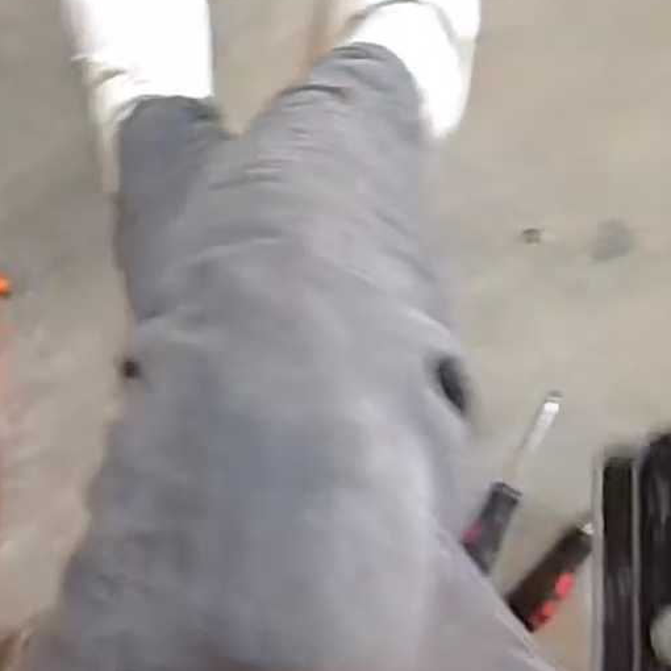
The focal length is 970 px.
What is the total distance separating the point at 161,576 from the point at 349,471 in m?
0.061

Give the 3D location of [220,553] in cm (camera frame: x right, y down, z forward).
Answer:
(-3.2, 6.0, 26.3)

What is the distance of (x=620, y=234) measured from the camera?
0.925 meters

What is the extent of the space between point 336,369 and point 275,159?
13.4 centimetres

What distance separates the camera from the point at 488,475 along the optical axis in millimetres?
914

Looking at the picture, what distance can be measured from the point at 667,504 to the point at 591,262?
1.192 feet

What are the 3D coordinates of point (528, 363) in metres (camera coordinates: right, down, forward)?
(0.171, 0.026, 0.919)

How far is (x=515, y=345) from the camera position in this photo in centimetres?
91.4

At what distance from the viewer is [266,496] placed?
263mm

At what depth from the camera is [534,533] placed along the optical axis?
0.914m

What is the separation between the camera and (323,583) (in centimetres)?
26.5

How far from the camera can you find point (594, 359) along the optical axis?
0.934 m

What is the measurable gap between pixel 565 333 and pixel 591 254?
0.245 ft

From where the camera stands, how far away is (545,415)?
3.029 feet

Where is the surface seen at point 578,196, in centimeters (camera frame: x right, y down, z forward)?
(21.1, -12.4, 90.7)

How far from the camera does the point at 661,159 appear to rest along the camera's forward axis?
92.1cm
